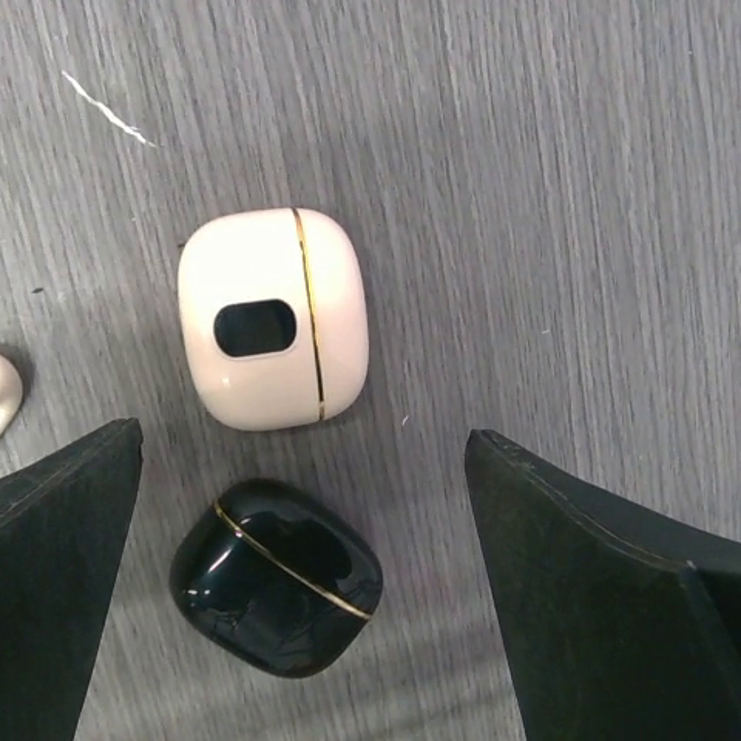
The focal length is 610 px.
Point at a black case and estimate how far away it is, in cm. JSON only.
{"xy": [278, 576], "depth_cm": 15.1}
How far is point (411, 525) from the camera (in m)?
0.181
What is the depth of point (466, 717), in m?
0.195
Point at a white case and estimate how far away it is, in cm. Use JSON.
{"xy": [272, 317], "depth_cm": 13.9}
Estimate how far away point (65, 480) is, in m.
0.106
